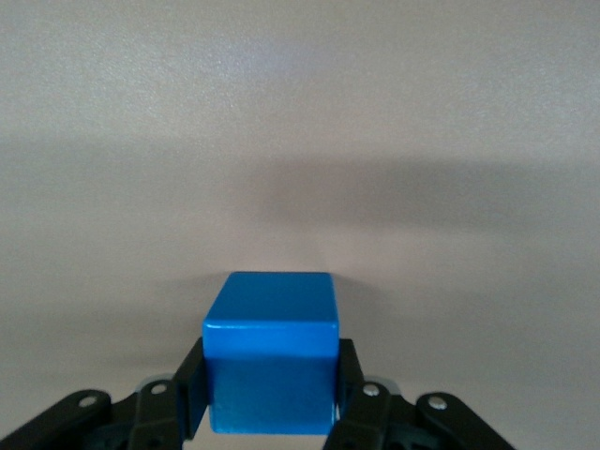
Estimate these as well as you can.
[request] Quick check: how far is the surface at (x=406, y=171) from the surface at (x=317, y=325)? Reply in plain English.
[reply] Measured point to point, the surface at (x=406, y=171) and the surface at (x=317, y=325) are 7.8 centimetres apart.
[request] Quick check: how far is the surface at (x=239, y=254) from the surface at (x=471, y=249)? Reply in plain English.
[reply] Measured point to point, the surface at (x=239, y=254) and the surface at (x=471, y=249) are 10.9 centimetres apart.
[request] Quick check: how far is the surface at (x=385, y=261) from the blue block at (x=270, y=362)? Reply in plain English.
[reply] Measured point to point, the surface at (x=385, y=261) and the blue block at (x=270, y=362) are 7.1 centimetres apart.
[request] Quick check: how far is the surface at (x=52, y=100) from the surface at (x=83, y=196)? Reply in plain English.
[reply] Measured point to point, the surface at (x=52, y=100) and the surface at (x=83, y=196) are 4.2 centimetres apart.
